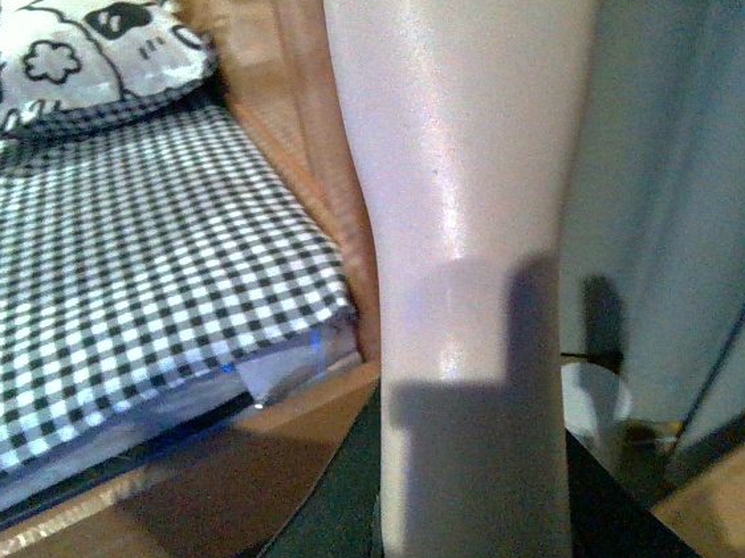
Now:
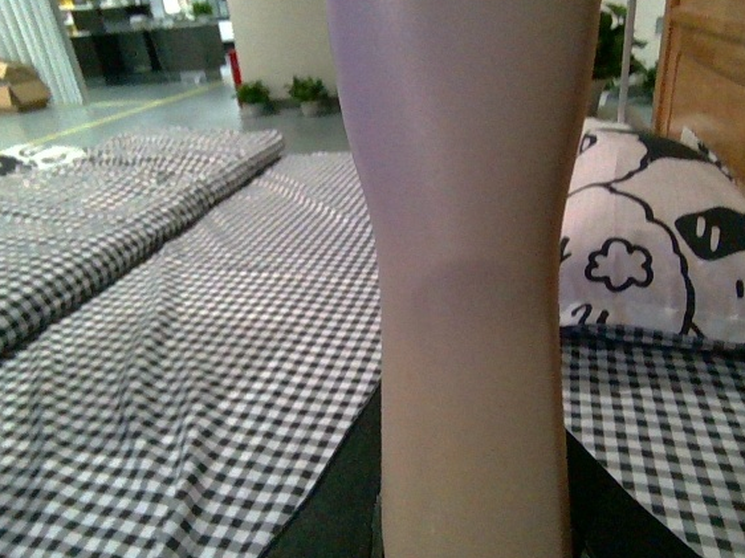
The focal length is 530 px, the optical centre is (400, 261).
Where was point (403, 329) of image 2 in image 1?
moved
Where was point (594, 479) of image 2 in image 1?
on the gripper
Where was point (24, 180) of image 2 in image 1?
out of view
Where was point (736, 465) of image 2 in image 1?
on the gripper
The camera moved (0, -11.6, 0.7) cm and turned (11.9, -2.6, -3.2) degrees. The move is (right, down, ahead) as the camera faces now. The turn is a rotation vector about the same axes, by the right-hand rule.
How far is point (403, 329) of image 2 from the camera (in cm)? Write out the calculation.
In image 1: it moved, so can't triangulate
Depth: about 7.0 cm
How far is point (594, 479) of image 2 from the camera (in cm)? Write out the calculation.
In image 1: it moves with the camera, so can't triangulate
Depth: about 7.2 cm
